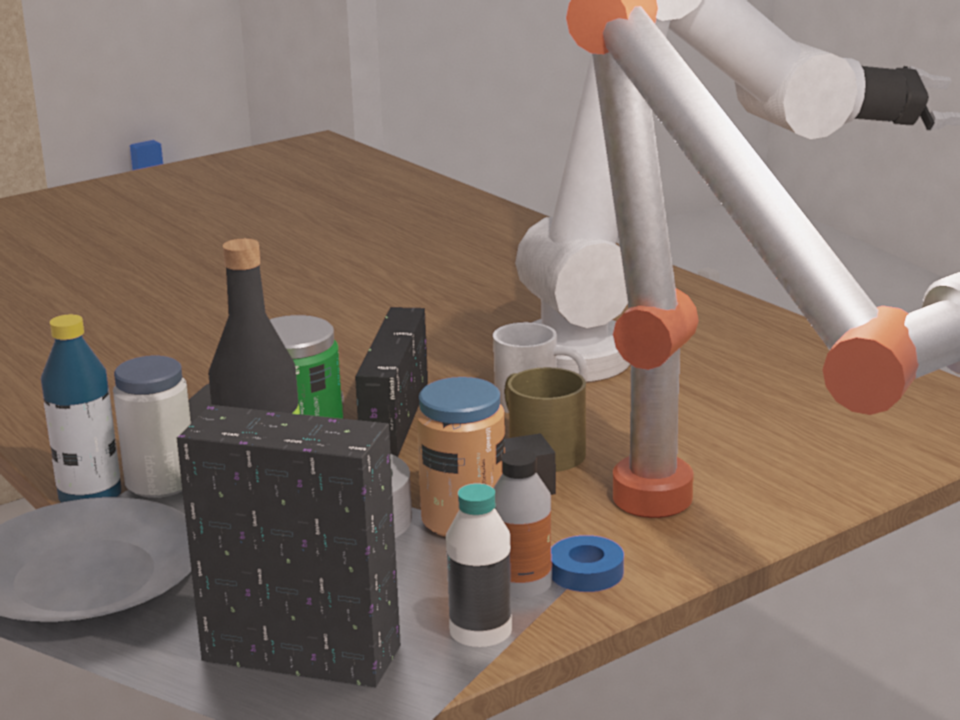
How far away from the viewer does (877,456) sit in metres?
1.633

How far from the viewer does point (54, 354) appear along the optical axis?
1531 millimetres

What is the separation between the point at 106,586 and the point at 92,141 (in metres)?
3.013

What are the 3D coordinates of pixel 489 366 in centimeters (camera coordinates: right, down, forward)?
(1.1, 0.7, 186.5)

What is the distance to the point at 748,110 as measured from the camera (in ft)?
6.328

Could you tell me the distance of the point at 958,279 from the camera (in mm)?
1163

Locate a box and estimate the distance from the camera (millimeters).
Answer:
[292, 542], 1255 millimeters

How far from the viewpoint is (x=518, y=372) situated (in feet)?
5.656

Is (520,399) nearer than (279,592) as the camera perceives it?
No

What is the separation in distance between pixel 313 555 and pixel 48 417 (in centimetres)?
42.2

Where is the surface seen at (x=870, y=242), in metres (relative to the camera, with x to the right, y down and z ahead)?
(1.180, -0.355, 4.887)

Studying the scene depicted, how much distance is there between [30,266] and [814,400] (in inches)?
43.14

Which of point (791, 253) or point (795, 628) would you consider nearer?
point (791, 253)

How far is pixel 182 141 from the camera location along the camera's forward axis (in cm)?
437.2

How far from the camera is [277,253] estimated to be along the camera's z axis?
7.348 ft

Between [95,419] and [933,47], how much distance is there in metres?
3.464

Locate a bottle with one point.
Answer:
(525, 522)

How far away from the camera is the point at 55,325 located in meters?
1.521

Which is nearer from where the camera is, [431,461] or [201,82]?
[431,461]
